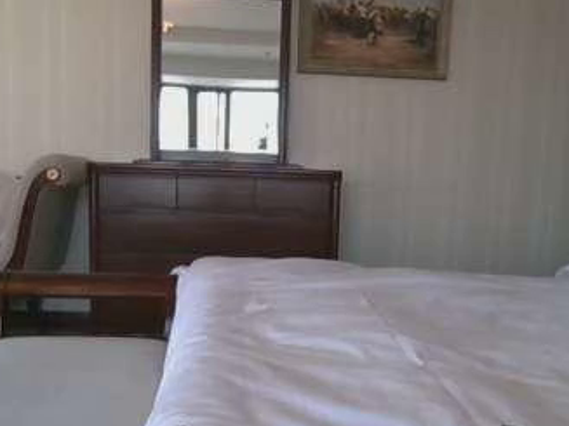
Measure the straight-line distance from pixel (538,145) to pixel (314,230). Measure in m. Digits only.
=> 1.46
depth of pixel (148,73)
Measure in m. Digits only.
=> 3.61
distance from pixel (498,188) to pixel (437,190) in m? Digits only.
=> 0.35
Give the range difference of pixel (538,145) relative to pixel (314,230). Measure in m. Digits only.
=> 0.56
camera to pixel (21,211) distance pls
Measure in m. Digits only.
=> 2.88
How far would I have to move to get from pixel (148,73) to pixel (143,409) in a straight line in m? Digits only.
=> 2.73
